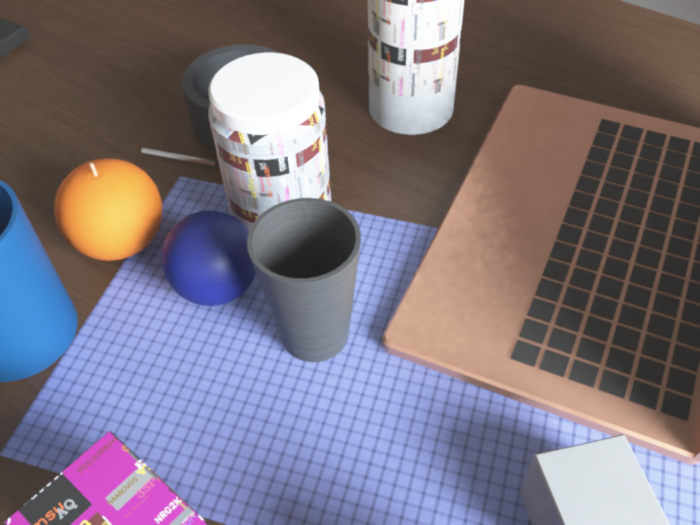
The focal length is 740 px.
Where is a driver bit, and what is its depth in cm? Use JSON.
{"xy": [179, 157], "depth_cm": 63.2}
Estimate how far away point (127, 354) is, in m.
0.509
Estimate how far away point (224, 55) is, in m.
0.654
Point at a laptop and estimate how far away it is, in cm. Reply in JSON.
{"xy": [571, 271], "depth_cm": 52.8}
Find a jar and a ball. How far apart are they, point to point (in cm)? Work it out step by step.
Jar: at (268, 133), depth ≈ 48.9 cm
Ball: at (208, 258), depth ≈ 48.5 cm
Offset in the image plane ≈ 9.1 cm
Depth offset = 48.9 − 48.5 = 0.4 cm
Total distance = √(offset in the image plane² + depth offset²) = √(9.1² + 0.4²) = 9.1 cm
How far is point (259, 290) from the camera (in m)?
0.541
